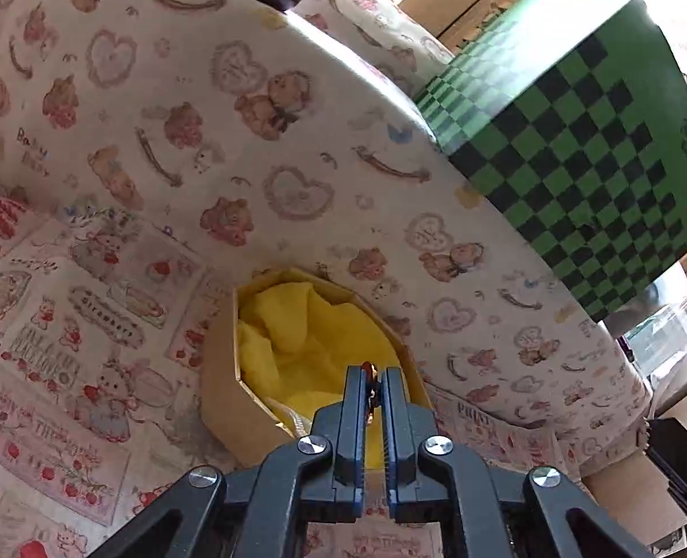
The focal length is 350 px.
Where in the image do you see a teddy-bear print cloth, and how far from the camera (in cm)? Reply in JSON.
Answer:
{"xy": [153, 110], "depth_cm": 14.7}

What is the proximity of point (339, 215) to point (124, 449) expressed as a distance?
0.156 m

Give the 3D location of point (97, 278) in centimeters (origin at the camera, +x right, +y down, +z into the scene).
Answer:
(-12.8, -0.1, 14.9)

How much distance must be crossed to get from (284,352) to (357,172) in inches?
3.90

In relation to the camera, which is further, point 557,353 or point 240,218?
point 557,353

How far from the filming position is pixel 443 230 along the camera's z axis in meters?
0.188

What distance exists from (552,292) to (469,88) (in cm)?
14.8

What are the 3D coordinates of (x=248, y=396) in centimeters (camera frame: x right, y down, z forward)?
(-3.5, 4.3, 12.1)

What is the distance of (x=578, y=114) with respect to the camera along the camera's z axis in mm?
116

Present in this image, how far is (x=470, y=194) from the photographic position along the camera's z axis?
17.3 centimetres

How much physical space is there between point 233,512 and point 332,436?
3.4 centimetres

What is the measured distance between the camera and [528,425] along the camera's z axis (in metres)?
0.351

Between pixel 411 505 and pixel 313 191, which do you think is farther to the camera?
pixel 313 191

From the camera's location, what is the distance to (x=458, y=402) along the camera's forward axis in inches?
11.72

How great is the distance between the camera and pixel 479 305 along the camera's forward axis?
22.8 cm

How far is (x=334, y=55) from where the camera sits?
0.448 feet

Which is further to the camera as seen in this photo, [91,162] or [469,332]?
[469,332]

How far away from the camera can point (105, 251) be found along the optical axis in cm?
16.2
